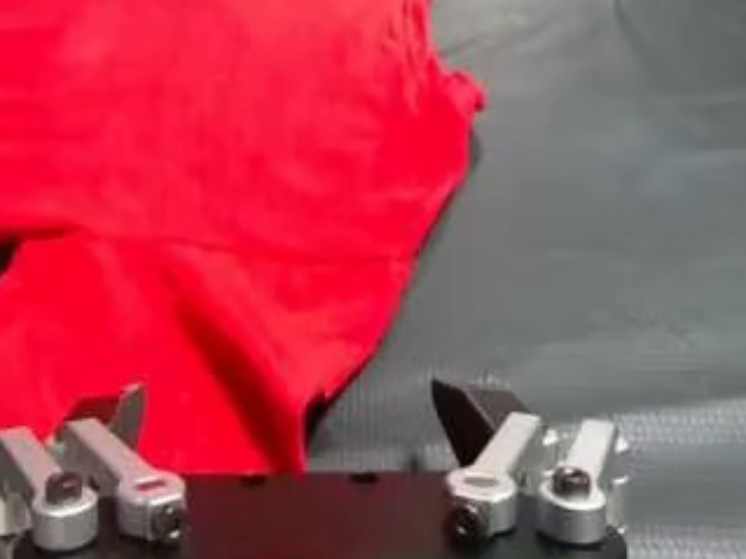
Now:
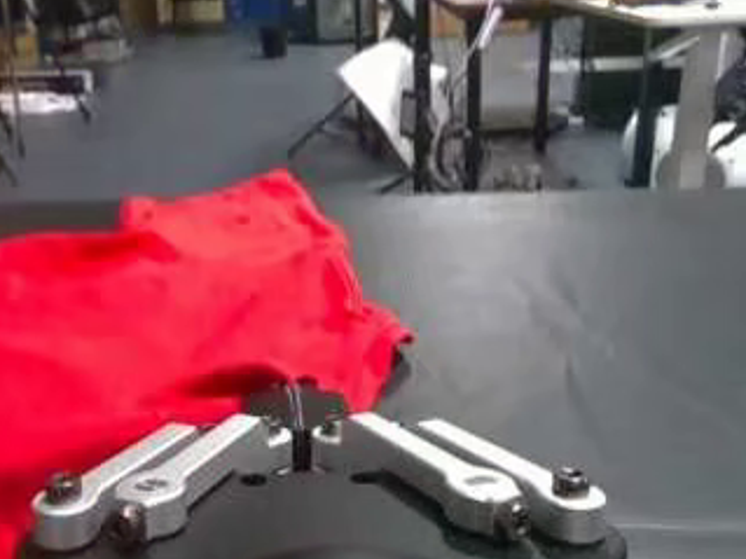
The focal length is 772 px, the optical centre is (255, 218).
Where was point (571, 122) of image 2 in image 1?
out of view
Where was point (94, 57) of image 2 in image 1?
out of view
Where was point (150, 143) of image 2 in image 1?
out of view
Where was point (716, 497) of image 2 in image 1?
[733, 82]
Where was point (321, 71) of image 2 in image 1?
out of view
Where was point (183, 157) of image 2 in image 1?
out of view
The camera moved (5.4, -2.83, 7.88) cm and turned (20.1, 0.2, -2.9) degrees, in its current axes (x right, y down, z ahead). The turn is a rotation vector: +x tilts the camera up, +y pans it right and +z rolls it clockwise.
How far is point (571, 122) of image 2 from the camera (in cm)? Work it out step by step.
Match in image 1: out of view, so can't triangulate
Depth ≈ 355.7 cm
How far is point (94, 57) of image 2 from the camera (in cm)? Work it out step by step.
Match in image 1: out of view, so can't triangulate
Depth ≈ 599.5 cm
